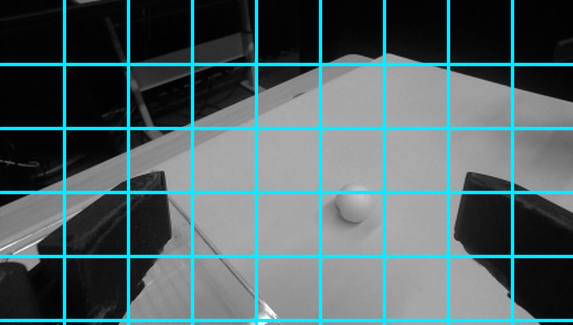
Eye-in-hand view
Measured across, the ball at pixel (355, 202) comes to 4.4cm.
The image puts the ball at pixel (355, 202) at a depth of 29.2cm.
